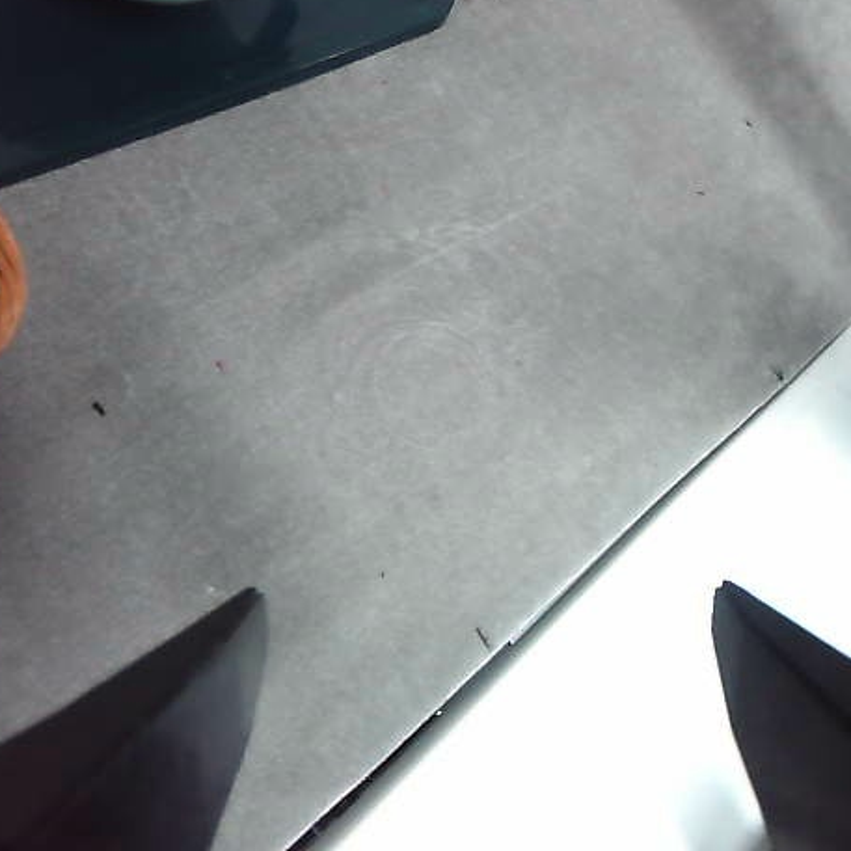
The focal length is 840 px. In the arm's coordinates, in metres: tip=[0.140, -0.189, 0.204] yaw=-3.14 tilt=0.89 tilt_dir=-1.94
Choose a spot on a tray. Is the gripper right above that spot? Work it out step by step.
Tray: pixel (164, 69)
Going straight down, the gripper lands at: (264, 725)
Error right in the picture ≈ -0.070 m
Error up in the picture ≈ 0.237 m
Picture right, in the arm's axes = (cos(yaw), sin(yaw)) = (cos(-3.14), sin(-3.14)) = (-1.000, -0.002)
Picture up, in the arm's axes = (-sin(yaw), cos(yaw)) = (0.002, -1.000)
Move = error right × picture right + error up × picture up = -0.070 × (-1.000, -0.002) + 0.237 × (0.002, -1.000) = (0.070, -0.237) m
New position = tip + move = (0.140, -0.189) + (0.070, -0.237) = (0.210, -0.426) m
Length of the move = √(0.070² + (-0.237)²) = 0.247 m
Lined up (within 0.02 m)? 0.247 ≥ 0.02, so no
